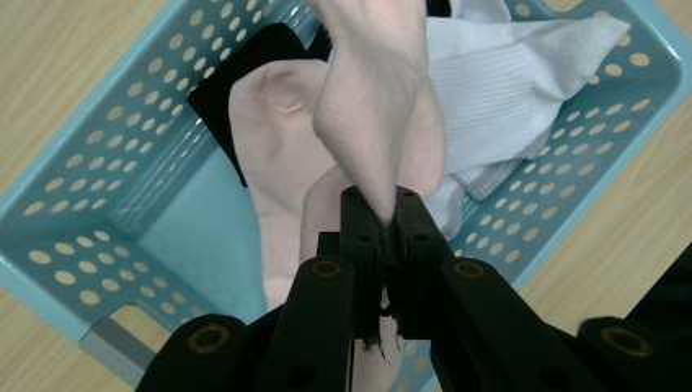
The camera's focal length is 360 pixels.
Q: Distance of the light blue perforated basket near (x=98, y=172) relative to the spot at pixel (x=604, y=111)?
a. 29.1 centimetres
b. 14.8 centimetres
A: a. 29.1 centimetres
Q: what depth is the light blue perforated basket near (x=98, y=172) at
a. 19.2 centimetres
b. 8.9 centimetres
A: a. 19.2 centimetres
Q: Estimate depth: the spot at pixel (x=70, y=213).
a. 35.3 centimetres
b. 19.7 centimetres
A: b. 19.7 centimetres
Q: Work out how far the spot at pixel (x=624, y=288) is from the camera's viewpoint.
a. 53.2 centimetres
b. 27.0 centimetres
c. 13.7 centimetres
d. 7.0 centimetres
A: b. 27.0 centimetres
Q: From where the camera sits, does the spot at pixel (x=250, y=123) lie nearer than the spot at pixel (x=555, y=288)?
a. Yes
b. No
A: a. Yes
Q: How far from the camera would you say the spot at pixel (x=441, y=211) is?
a. 90.1 centimetres
b. 57.7 centimetres
c. 37.0 centimetres
d. 23.7 centimetres
A: d. 23.7 centimetres
